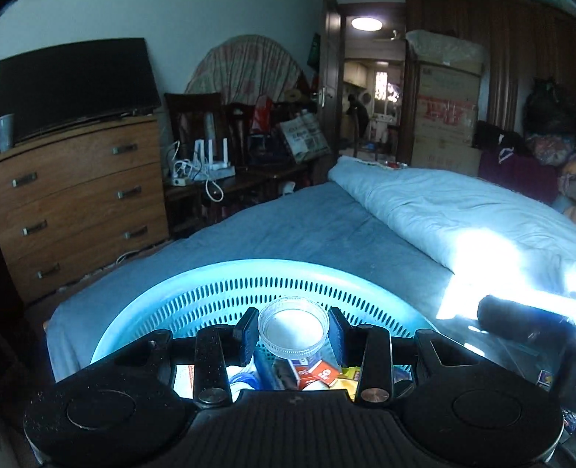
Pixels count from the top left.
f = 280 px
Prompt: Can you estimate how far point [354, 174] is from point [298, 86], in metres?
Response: 1.673

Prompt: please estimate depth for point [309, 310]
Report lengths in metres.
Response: 0.146

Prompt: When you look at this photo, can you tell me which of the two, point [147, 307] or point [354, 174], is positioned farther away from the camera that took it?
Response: point [354, 174]

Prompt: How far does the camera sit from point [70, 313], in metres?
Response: 0.402

